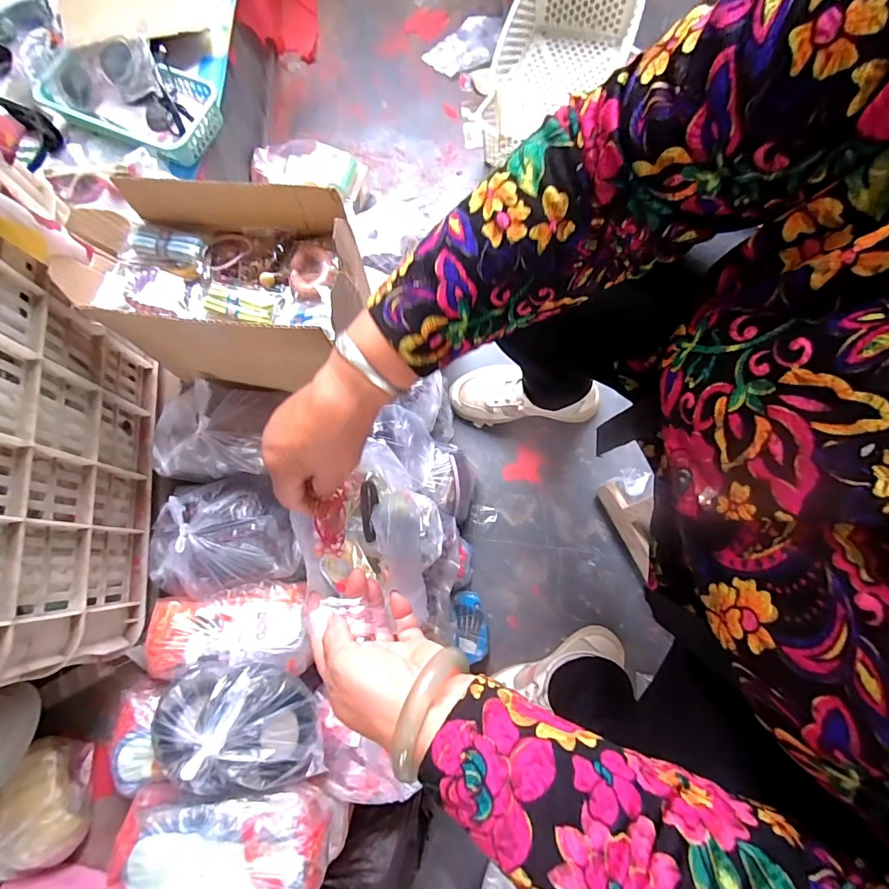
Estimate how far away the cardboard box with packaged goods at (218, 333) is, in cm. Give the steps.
Endpoints: (49, 273), (369, 293)
Real span ≈ 34.2 cm
Span in pixels = √((369 - 49)² + (293 - 273)²) = 321 px
Focal length ≈ 460 px
Distance = focal length × real span / span in pixels = 460 × 34.2 / 321 = 49.0 cm
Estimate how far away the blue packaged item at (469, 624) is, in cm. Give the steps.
Endpoints: (470, 590), (473, 666)
Real span ≈ 11.2 cm
Span in pixels = √((473 - 470)² + (666 - 590)²) = 76 px
Distance = focal length × real span / span in pixels = 460 × 11.2 / 76 = 67.8 cm
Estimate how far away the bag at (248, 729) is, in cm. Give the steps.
Endpoints: (151, 732), (320, 732)
Real span ≈ 16.7 cm
Span in pixels = 320 - 151 = 169 px
Distance = focal length × real span / span in pixels = 460 × 16.7 / 169 = 45.5 cm
